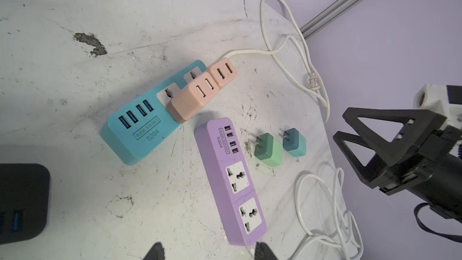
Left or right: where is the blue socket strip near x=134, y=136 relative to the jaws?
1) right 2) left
2)
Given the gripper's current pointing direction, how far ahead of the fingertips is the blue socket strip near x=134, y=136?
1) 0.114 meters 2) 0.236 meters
1)
